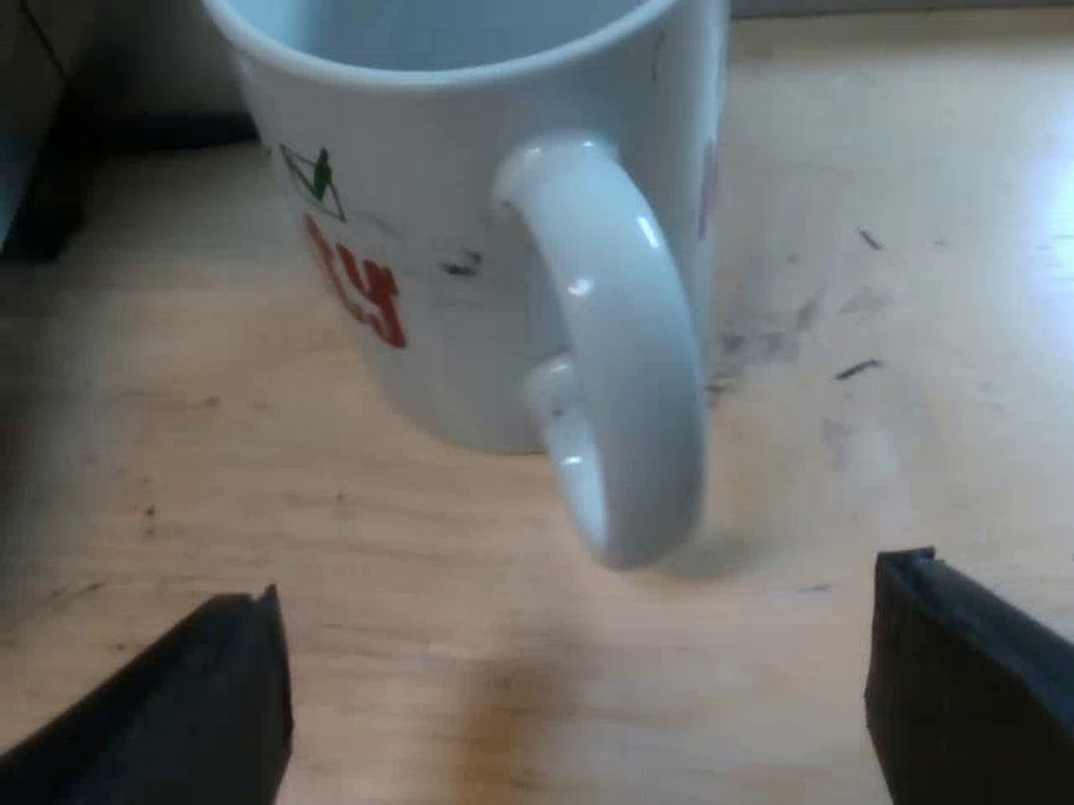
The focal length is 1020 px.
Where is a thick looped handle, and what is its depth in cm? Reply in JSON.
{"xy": [625, 361], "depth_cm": 13.0}
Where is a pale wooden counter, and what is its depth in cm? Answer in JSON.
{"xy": [336, 554], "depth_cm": 20.6}
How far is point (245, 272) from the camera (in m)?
0.25
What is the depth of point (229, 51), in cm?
15.0
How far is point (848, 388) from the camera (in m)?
0.22
